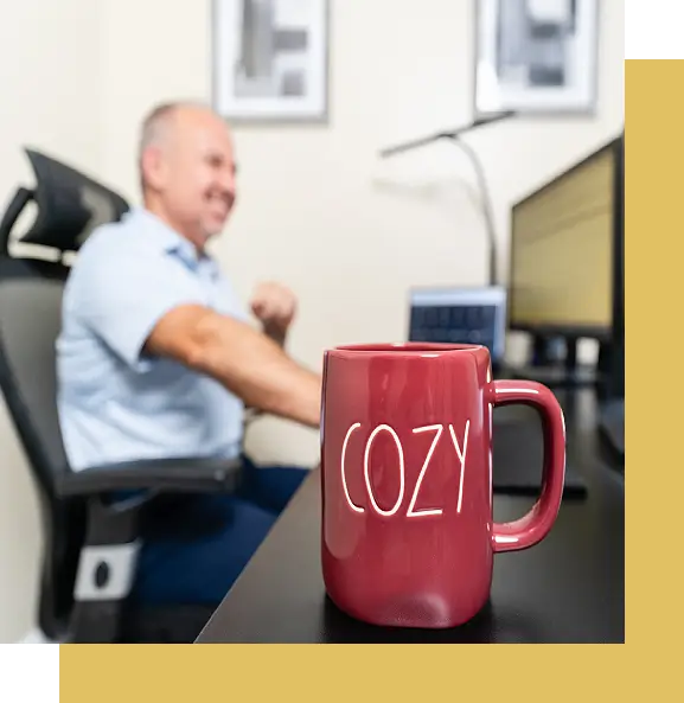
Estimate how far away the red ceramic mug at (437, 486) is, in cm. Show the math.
Edge pixels: (443, 344), (443, 627)
Actual size ≈ 12.7 cm
Apparent size = 627 - 344 = 283 px
Focal length ≈ 650 px
Depth = focal length × actual size / apparent size = 650 × 12.7 / 283 = 29.2 cm
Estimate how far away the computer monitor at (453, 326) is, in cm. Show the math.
Edge pixels: (408, 325), (505, 325)
Actual size ≈ 19.5 cm
Apparent size = 505 - 408 = 97 px
Depth = focal length × actual size / apparent size = 650 × 19.5 / 97 = 130.7 cm
